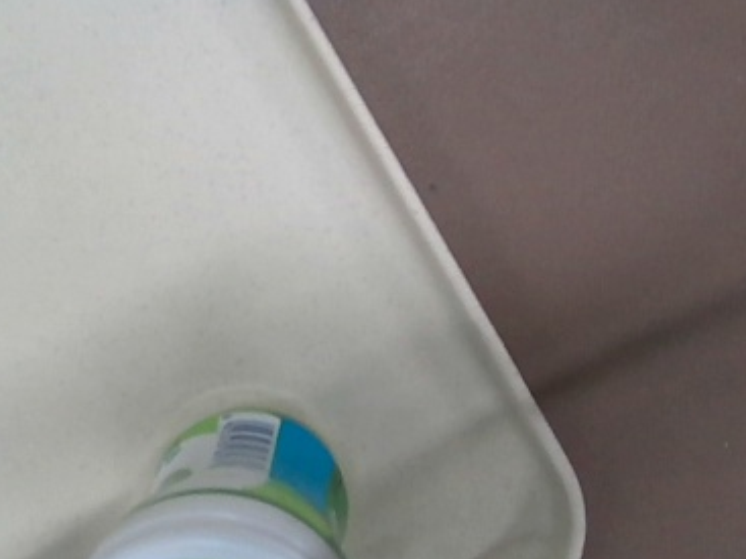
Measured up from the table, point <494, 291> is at 0.0 inches.
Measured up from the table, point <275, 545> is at 3.0 inches.
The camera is 7.8 inches above the table.
